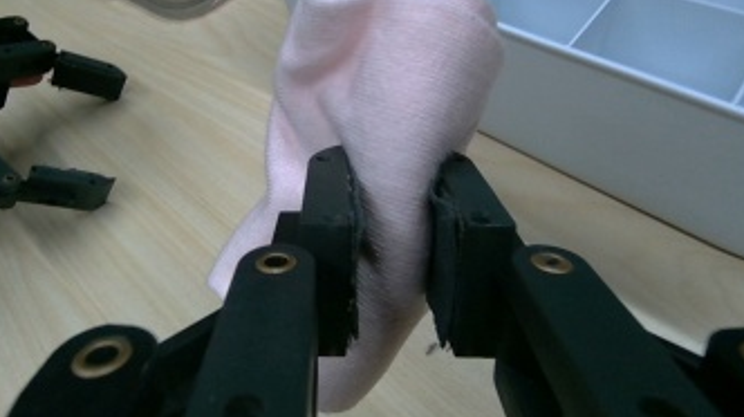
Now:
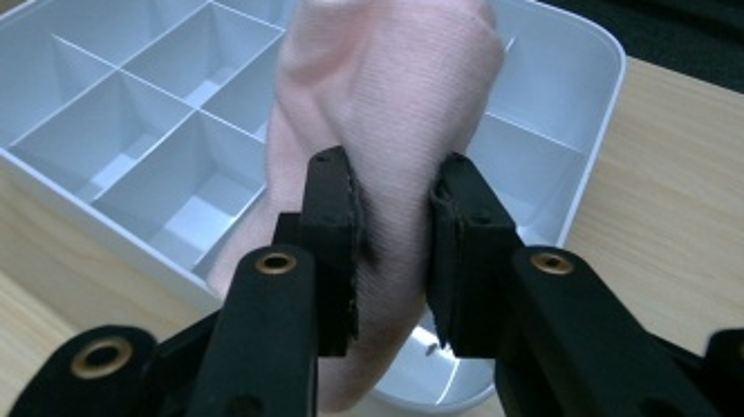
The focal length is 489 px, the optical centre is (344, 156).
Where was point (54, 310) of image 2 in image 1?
hidden
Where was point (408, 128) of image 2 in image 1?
moved
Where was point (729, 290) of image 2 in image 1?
out of view
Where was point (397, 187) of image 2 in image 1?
moved
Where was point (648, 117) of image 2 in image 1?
out of view
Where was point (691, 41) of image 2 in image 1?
out of view
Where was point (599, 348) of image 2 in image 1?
on the gripper
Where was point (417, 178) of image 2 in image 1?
moved
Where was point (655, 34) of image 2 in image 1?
out of view
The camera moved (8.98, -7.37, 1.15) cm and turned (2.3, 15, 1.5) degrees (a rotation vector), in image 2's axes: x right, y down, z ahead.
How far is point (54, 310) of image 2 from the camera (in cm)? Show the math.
Match in image 1: hidden, so can't triangulate
Depth ≈ 24.7 cm
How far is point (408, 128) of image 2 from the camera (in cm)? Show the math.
Match in image 1: it moved, so can't triangulate
Depth ≈ 8.9 cm
